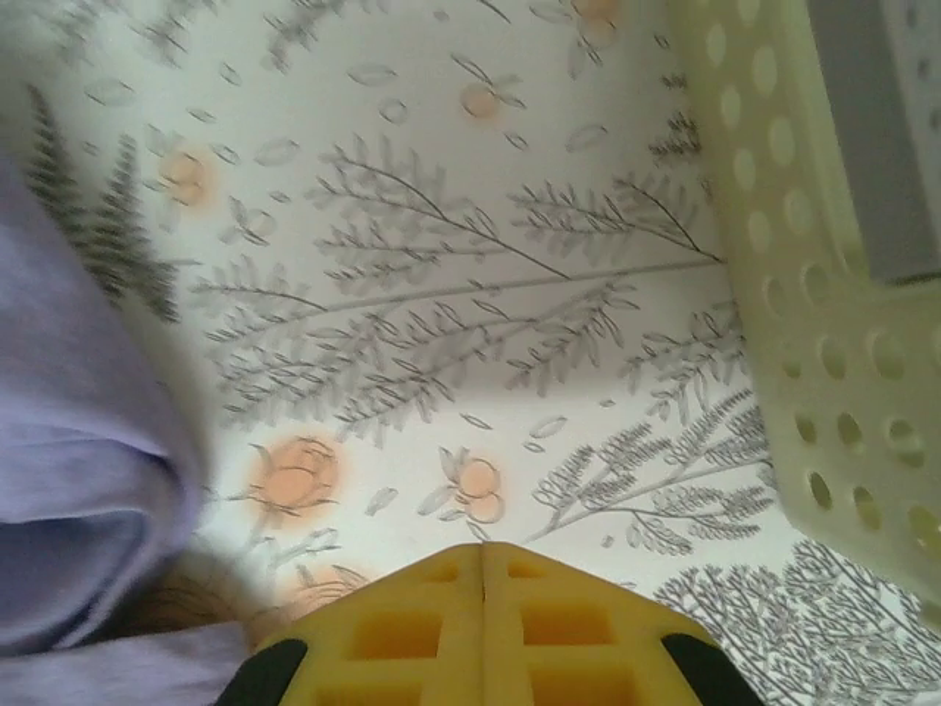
The cloth at <99, 469>, left or right of the fingertips, and how much in mm? Answer in JSON. Use signs: + is right.

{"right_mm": -84}

The pale green basket at <844, 349>, left or right of the fingertips, and how much in mm? Answer in JSON. Use signs: + is right.

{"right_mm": 65}

how far ahead along the gripper direction is the pale green basket at <844, 349>
[mm] Answer in JSON.

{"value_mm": 23}

How much does the wrist need to advance for the fingertips to be even with the cloth at <99, 469> in mm? Answer in JSON.

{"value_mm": 34}

